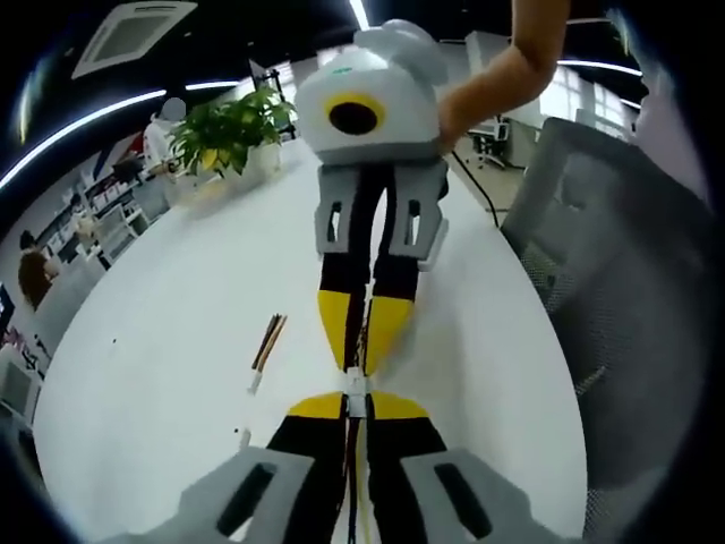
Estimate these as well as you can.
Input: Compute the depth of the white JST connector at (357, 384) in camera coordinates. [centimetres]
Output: 12.6 centimetres
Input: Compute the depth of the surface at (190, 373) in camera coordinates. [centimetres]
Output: 18.2 centimetres
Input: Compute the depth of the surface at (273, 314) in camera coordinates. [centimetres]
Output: 22.8 centimetres
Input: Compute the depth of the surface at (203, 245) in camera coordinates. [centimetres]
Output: 40.3 centimetres
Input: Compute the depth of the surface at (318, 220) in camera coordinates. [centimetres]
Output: 14.6 centimetres
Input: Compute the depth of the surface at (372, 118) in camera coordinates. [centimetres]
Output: 9.6 centimetres
